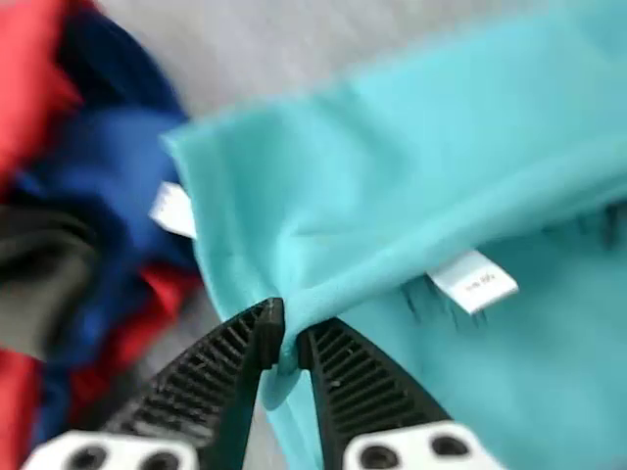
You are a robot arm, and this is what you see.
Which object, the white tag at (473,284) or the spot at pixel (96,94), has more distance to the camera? The spot at pixel (96,94).
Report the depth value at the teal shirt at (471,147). About 16.5 cm from the camera.
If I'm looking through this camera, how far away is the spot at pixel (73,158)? Roughly 15.7 cm from the viewpoint.
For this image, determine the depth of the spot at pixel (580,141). Looks like 15.8 cm.
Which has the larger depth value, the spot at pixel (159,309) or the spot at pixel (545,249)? I'd go with the spot at pixel (159,309).
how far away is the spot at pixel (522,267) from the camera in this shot 15.3 cm, roughly.
